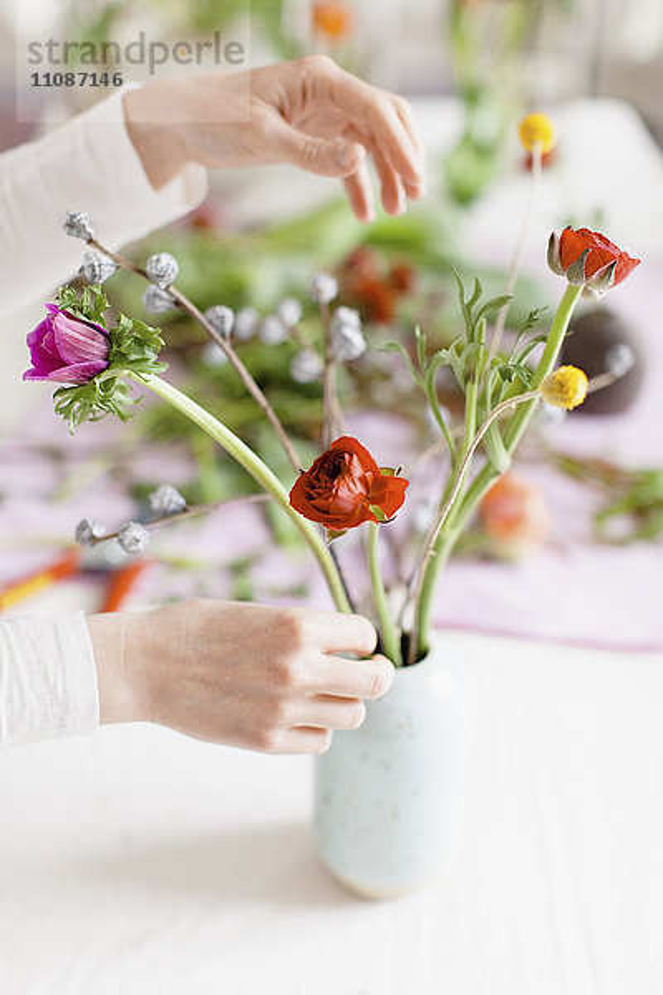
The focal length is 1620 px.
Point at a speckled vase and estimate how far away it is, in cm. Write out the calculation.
Location: (398, 783)
Edges: (355, 893), (454, 647)
Span in pixels = sqrt((454 - 355)^2 + (893 - 647)^2) = 265 px
Real span: about 14.2 cm
Depth = focal length * real span / span in pixels = 1620 * 14.2 / 265 = 86.8 cm
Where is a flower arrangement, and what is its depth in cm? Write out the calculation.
Location: (343, 458)
Edges: (25, 378), (602, 383)
Span in pixels = sqrt((602 - 25)^2 + (383 - 378)^2) = 577 px
Real span: about 26.5 cm
Depth = focal length * real span / span in pixels = 1620 * 26.5 / 577 = 74.4 cm
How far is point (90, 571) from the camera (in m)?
1.186
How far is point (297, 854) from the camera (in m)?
0.934
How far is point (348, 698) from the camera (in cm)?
80.8
